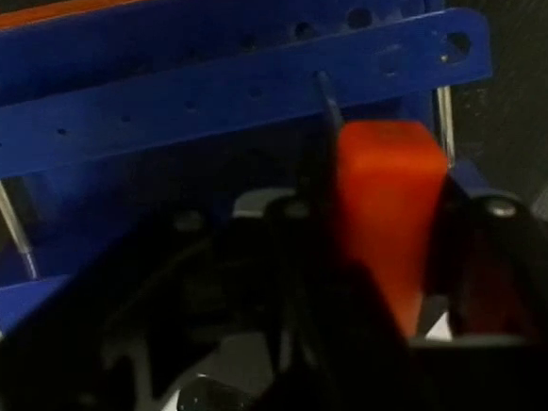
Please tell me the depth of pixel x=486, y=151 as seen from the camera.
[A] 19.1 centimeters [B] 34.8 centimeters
B
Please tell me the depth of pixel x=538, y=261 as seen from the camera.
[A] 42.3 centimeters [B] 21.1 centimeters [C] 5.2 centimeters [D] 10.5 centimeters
D
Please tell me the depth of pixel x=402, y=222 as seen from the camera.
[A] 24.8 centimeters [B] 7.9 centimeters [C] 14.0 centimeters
C
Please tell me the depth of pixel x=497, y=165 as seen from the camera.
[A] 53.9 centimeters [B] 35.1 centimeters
B
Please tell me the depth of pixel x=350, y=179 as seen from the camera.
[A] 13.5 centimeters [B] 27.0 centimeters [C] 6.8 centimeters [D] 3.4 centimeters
A
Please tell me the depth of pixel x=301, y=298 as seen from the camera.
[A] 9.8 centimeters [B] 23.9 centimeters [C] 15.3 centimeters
A
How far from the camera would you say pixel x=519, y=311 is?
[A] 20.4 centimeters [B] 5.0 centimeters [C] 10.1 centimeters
C
